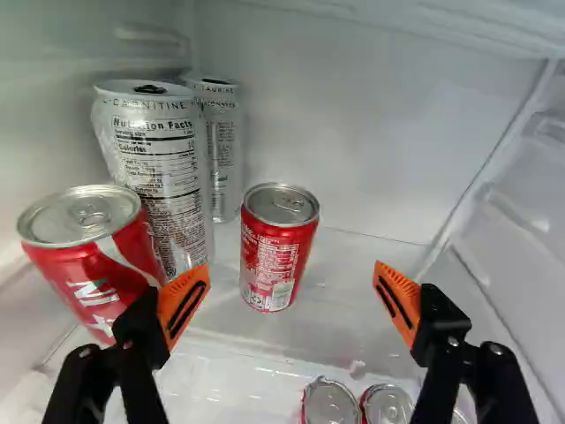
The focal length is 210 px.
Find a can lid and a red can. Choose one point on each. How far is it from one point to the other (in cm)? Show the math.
Can lid: at (281, 205), depth: about 14.7 cm
Red can: at (86, 238), depth: about 10.4 cm
Offset in the image plane: about 9.8 cm
Depth offset = 14.7 - 10.4 = 4.3 cm
Distance = sqrt(offset in the image plane^2 + depth offset^2) = sqrt(9.8^2 + 4.3^2) = 10.7 cm
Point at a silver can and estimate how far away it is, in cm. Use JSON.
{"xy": [147, 123], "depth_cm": 11.9}
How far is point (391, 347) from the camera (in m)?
0.350
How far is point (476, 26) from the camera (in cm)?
18.3
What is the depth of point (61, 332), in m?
0.143
